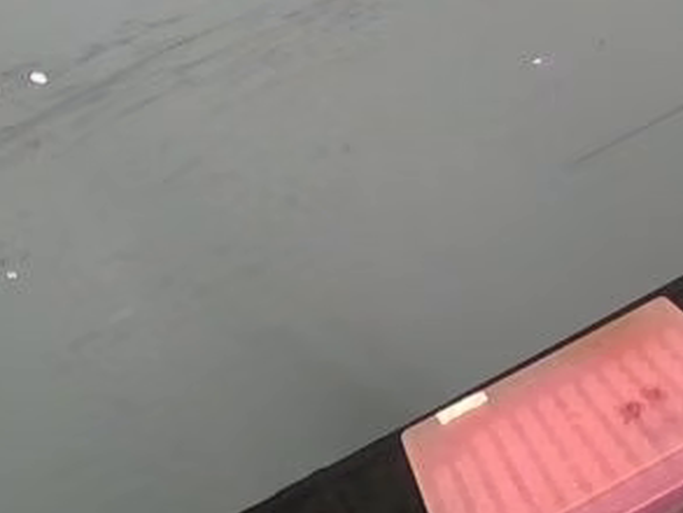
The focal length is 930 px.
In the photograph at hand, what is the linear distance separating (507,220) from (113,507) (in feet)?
1.153

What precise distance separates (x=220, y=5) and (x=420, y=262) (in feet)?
0.745

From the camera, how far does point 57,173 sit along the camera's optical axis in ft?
2.032

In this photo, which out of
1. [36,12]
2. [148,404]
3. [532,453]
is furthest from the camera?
[148,404]

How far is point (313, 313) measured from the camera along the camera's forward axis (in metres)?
0.682

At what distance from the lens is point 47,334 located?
659 millimetres

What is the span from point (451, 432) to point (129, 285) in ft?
1.136

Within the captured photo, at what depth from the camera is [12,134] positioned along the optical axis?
60.8cm

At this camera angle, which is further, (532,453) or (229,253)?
(229,253)

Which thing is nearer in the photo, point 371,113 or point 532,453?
point 532,453

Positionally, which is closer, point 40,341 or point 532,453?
point 532,453

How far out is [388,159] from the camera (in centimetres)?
64.9

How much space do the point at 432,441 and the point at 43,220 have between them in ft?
1.184

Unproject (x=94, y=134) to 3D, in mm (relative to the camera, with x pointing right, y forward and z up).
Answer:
(-153, 614, 78)

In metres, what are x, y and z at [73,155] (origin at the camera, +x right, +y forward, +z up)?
(-0.166, 0.617, 0.065)

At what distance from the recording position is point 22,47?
23.26 inches

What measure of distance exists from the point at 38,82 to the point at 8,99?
2.0 cm

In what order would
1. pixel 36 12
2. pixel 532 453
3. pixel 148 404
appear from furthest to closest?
pixel 148 404 → pixel 36 12 → pixel 532 453

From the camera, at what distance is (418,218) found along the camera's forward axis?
669mm

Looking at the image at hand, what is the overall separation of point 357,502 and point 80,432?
299 millimetres

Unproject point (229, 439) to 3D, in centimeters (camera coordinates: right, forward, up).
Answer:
(-7.8, 70.8, -13.3)

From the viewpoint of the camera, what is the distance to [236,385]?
0.694 m

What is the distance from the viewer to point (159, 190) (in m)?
0.632
